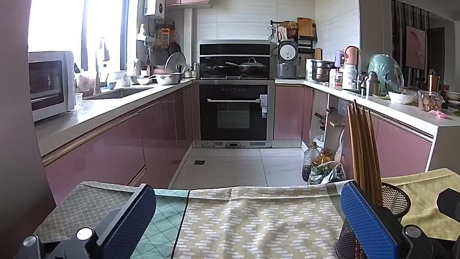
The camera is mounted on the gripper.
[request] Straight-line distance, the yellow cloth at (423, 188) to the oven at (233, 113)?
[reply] 2.26 m
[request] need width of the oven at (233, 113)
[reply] 0.89 m
